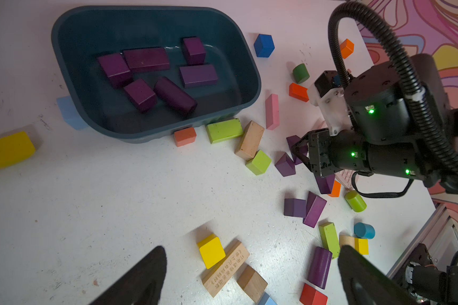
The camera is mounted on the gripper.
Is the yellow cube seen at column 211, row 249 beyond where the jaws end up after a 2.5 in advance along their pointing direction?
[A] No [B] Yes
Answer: B
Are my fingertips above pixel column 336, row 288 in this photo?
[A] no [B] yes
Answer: B
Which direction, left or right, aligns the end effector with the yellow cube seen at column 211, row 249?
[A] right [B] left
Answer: B
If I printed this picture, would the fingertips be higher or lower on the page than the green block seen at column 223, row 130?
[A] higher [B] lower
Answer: B
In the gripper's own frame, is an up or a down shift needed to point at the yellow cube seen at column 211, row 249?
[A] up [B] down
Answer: B
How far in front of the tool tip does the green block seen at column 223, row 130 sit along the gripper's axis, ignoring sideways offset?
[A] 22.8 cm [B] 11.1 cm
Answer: A
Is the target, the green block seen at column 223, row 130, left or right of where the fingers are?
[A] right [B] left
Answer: B
